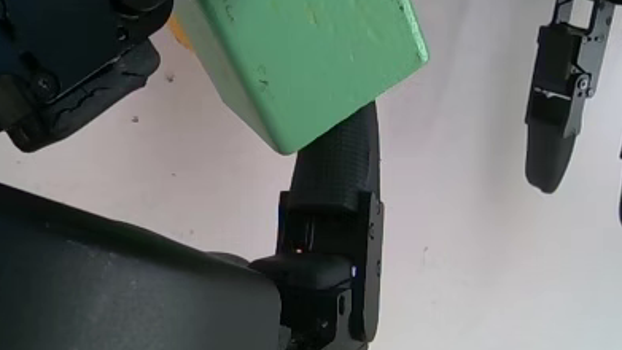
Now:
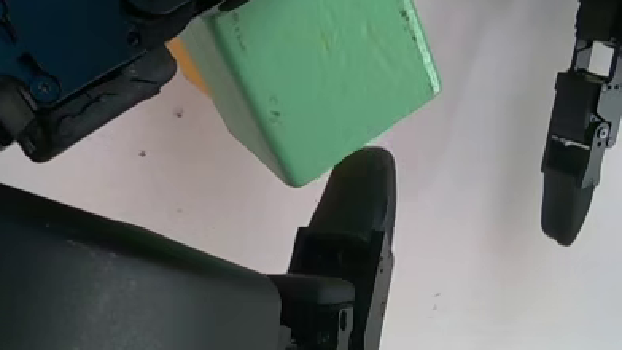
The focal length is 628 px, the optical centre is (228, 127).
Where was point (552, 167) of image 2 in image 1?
[536, 118]
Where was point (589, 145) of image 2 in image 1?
[570, 96]
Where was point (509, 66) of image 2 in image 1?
[493, 24]
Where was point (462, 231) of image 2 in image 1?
[448, 188]
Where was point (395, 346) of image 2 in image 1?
[385, 300]
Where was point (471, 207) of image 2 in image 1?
[457, 164]
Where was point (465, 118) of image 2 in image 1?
[450, 77]
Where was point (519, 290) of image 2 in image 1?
[503, 243]
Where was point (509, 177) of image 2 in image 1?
[493, 134]
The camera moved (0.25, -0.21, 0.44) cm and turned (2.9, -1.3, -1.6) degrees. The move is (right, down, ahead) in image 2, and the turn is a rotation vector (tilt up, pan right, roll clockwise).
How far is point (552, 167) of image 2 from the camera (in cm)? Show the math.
Same point in image 1: (536, 118)
Lens distortion: small
Corrected for the turn = (536, 118) rotated by (-2.9, 1.3, 1.6) degrees = (554, 159)
Parallax in y = 159 - 167 = -8 px, too small to triangulate
Depth by eye: about 31.1 cm
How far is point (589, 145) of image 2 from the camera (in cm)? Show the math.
Same point in image 1: (570, 96)
Lens distortion: small
Corrected for the turn = (570, 96) rotated by (-2.9, 1.3, 1.6) degrees = (589, 137)
Parallax in y = 137 - 145 = -8 px, too small to triangulate
Depth by eye: about 29.6 cm
